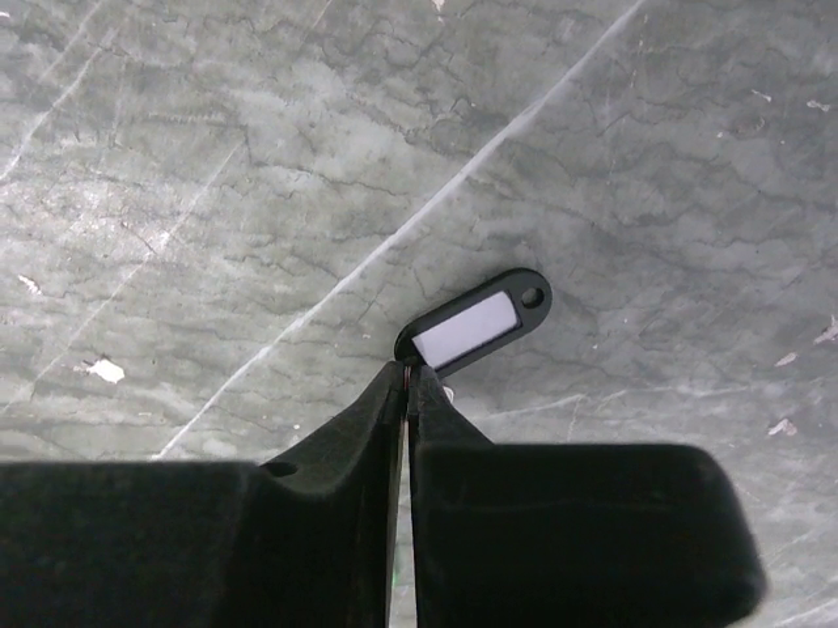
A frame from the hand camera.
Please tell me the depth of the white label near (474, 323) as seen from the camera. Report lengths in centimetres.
14.9 centimetres
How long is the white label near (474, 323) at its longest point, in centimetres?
3.0 centimetres
